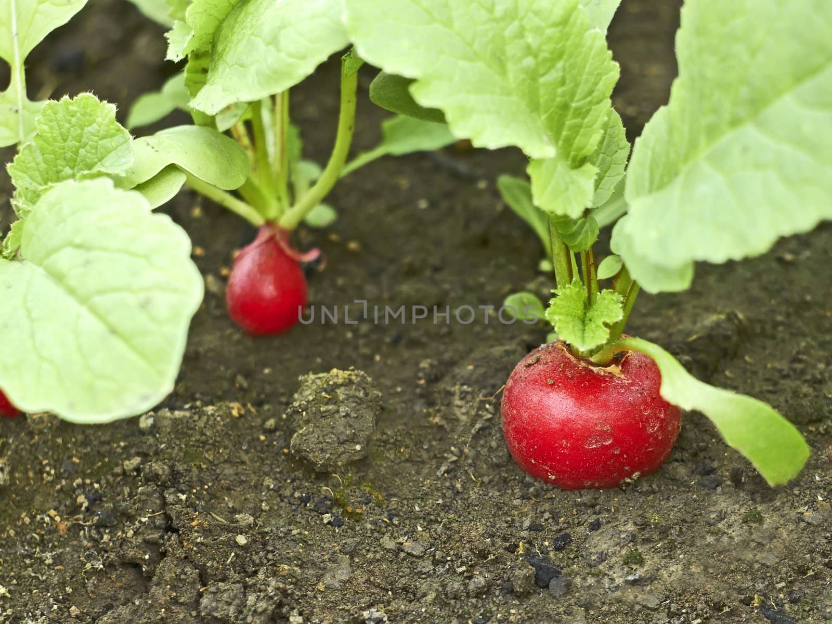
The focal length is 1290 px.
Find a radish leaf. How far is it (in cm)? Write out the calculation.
Position in the image: (733, 418)
Opposite edges: (625, 339), (801, 468)
Span in pixels = √((801 - 625)² + (468 - 339)²) = 218 px
Physical span ≈ 3.4 cm
Distance from the camera = focal length × physical span / span in pixels = 1290 × 3.4 / 218 = 20.1 cm
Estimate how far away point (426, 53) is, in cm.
20.1
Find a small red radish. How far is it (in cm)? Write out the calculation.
Position in the image: (586, 418)
Opposite edges: (502, 407), (678, 430)
Span in pixels = √((678 - 502)² + (430 - 407)²) = 177 px
Physical span ≈ 3.1 cm
Distance from the camera = focal length × physical span / span in pixels = 1290 × 3.1 / 177 = 22.6 cm
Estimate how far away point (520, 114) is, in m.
0.208
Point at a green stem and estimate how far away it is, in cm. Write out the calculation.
Position in the image: (336, 150)
Opposite edges: (293, 228), (354, 62)
Span in pixels = √((354 - 293)² + (228 - 62)²) = 177 px
Physical span ≈ 3.7 cm
Distance from the camera = focal length × physical span / span in pixels = 1290 × 3.7 / 177 = 27.0 cm
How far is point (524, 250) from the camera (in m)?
0.300
